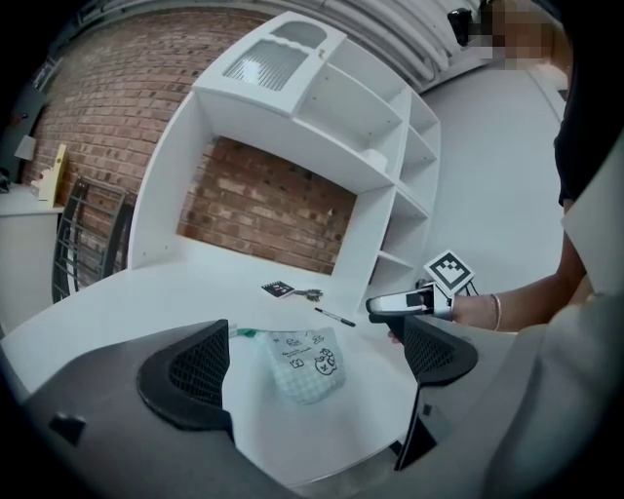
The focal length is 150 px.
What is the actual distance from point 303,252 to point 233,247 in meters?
0.33

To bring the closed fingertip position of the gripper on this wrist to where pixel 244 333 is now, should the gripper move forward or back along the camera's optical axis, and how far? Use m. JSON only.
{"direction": "forward", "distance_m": 0.128}

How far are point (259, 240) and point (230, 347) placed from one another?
0.49m

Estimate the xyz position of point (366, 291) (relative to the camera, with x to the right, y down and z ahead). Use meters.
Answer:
(0.283, 0.250, 0.790)

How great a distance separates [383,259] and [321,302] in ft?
1.43

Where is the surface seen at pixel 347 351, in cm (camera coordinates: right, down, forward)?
(7.3, 24.0, 29.6)

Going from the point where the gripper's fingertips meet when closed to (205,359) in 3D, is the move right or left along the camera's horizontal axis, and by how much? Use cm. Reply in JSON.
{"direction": "left", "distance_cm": 7.4}

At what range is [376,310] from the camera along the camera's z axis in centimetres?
19.4

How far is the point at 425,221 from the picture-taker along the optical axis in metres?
0.59

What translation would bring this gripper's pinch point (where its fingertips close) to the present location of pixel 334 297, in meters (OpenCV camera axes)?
(0.074, 0.163, 0.505)

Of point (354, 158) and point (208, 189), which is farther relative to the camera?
point (208, 189)

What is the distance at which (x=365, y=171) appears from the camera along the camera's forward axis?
0.46m

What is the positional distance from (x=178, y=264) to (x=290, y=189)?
0.53 metres

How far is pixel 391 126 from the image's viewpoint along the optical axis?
507 mm

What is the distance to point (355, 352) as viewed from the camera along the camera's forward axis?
0.978 ft

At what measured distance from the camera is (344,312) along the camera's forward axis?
514 mm

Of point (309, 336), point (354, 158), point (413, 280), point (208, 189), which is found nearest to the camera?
point (309, 336)

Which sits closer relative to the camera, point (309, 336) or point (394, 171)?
point (309, 336)

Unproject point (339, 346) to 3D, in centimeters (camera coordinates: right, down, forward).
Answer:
(5.6, 23.3, 30.7)

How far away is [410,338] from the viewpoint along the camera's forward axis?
8.9 cm

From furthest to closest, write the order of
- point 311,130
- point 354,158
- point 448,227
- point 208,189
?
point 448,227 → point 208,189 → point 354,158 → point 311,130

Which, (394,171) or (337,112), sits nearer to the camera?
(394,171)

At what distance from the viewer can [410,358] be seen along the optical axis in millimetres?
84

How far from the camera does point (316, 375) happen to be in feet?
0.51

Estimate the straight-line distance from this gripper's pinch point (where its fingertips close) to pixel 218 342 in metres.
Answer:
0.08

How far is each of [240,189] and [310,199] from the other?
32.1 cm

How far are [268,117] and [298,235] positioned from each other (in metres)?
0.48
